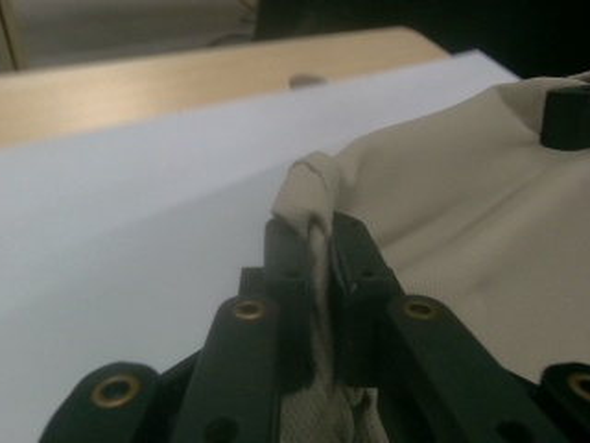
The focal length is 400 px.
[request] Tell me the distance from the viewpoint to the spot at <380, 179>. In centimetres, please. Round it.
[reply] 16 cm
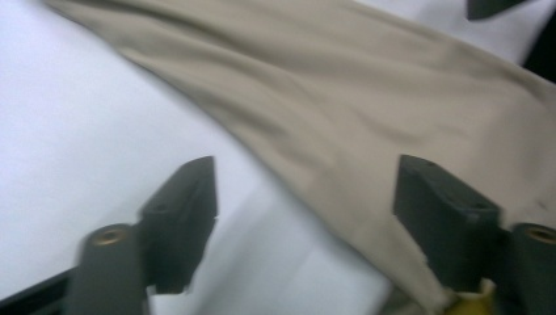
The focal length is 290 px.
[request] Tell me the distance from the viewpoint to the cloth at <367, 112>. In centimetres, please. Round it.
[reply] 18 cm
